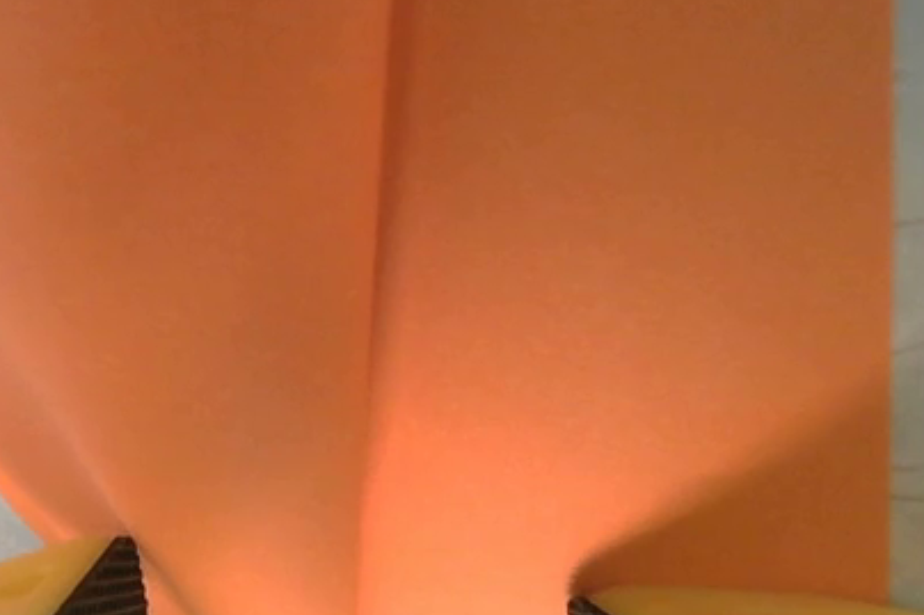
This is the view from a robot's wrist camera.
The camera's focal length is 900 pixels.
finger alignment to the paper at (403, 145): Right 0.1 cm and up 5.5 cm.
